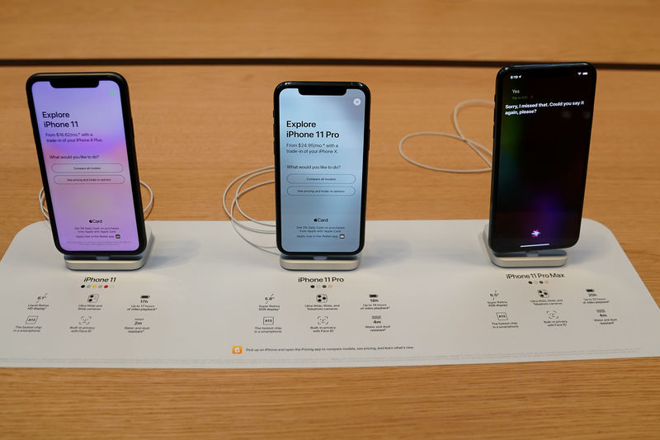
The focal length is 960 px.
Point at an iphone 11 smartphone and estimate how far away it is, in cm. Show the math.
Location: (87, 162)
Edges: (69, 74), (107, 254)
Size in the image = sqrt((107 - 69)^2 + (254 - 74)^2) = 184 px
Real size ≈ 14.0 cm
Distance = focal length * real size / size in the image = 960 * 14.0 / 184 = 73.0 cm
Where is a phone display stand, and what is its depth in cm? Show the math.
Location: (111, 260)
Edges: (67, 267), (150, 252)
Size in the image = sqrt((150 - 67)^2 + (267 - 252)^2) = 84 px
Real size ≈ 6.7 cm
Distance = focal length * real size / size in the image = 960 * 6.7 / 84 = 76.6 cm
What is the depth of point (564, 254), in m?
0.77
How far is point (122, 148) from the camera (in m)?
0.72
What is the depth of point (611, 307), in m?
0.73
